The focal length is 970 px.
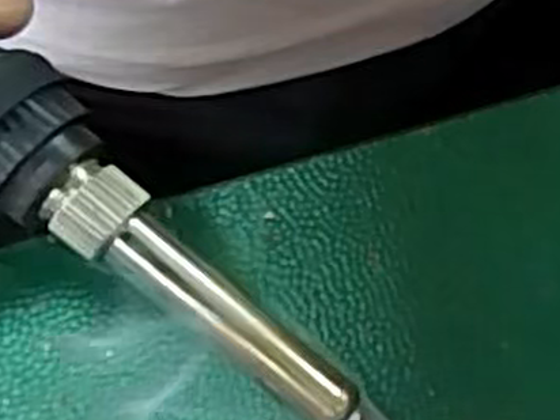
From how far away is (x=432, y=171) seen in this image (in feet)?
0.557

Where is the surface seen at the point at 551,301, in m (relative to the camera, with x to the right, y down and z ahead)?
(0.044, 0.015, 0.157)

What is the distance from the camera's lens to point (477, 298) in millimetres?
162

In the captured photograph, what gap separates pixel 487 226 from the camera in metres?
0.165

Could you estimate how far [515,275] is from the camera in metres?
0.161

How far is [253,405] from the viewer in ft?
0.523

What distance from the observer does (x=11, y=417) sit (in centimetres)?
17.0

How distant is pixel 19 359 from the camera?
6.80 inches

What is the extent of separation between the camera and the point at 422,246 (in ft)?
0.549

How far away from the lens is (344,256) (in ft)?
0.558
